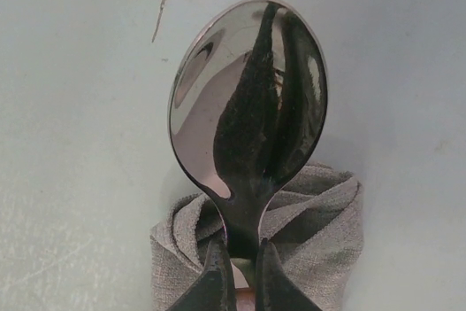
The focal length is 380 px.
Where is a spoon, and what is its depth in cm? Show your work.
Location: (248, 98)
Edge pixels: (170, 101), (306, 162)
Size in pixels = sqrt((306 - 170)^2 + (162 - 101)^2) = 149 px
Physical size: about 4.5 cm
Distance = focal length * physical size / size in pixels = 380 * 4.5 / 149 = 11.5 cm
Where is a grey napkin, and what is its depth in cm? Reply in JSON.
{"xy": [311, 224], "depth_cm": 17.5}
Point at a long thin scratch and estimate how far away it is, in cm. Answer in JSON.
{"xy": [160, 22], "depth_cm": 16.1}
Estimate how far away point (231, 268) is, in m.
0.113
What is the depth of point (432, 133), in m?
0.178
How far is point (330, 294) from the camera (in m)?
0.177
